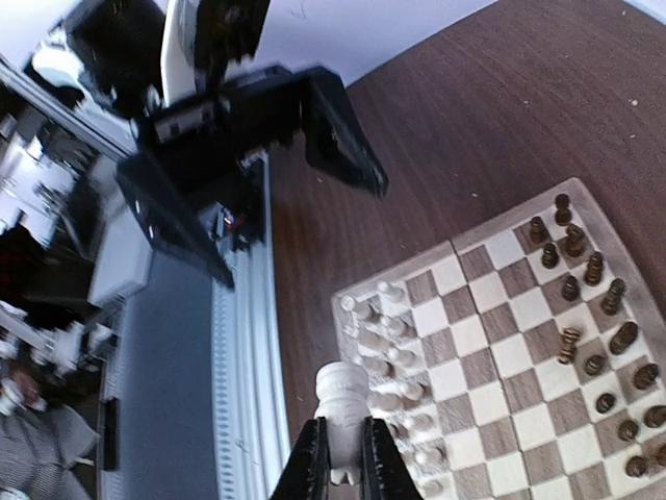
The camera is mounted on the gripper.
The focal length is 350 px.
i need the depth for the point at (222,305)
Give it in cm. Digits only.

52.7

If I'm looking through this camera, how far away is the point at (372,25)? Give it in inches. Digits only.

21.5

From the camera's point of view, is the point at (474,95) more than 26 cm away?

yes

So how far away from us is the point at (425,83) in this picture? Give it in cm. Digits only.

49.9

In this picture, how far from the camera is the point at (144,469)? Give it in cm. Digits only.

46.6

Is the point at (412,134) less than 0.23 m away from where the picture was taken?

no

